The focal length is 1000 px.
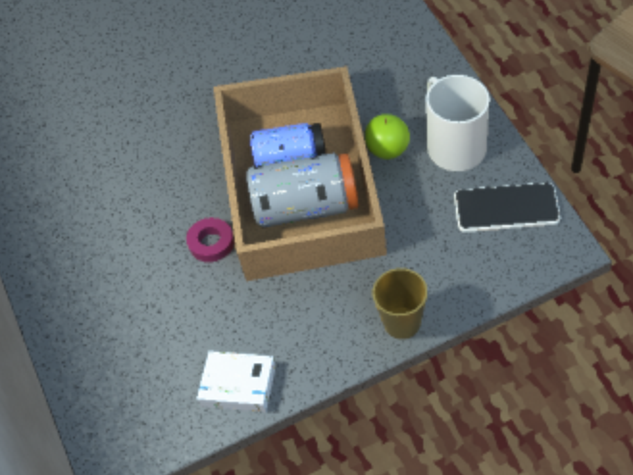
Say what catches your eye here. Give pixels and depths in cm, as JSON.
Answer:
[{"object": "jar", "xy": [287, 143], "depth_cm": 150.4}, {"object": "cup", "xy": [401, 299], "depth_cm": 138.3}, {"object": "box", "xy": [237, 381], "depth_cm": 134.1}]

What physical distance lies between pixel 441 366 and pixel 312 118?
91.8 cm

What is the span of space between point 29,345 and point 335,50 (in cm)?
65.4

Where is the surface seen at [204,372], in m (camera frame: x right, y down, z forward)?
(-0.142, 0.175, 1.354)

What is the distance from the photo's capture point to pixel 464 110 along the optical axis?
1.534 meters

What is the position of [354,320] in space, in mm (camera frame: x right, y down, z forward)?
(53, 114, 1401)

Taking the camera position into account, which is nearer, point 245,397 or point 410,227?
point 245,397

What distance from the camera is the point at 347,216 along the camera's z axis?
1.493 meters

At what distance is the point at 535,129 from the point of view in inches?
105.18

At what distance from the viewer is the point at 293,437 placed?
89.43 inches

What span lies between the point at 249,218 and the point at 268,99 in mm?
198

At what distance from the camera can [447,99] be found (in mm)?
1514

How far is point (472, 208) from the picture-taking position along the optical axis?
1.472 metres

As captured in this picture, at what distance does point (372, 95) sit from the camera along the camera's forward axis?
1619 mm

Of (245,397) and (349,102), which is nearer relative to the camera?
(245,397)

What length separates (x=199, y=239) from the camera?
1490 mm

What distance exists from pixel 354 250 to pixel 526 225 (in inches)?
10.00
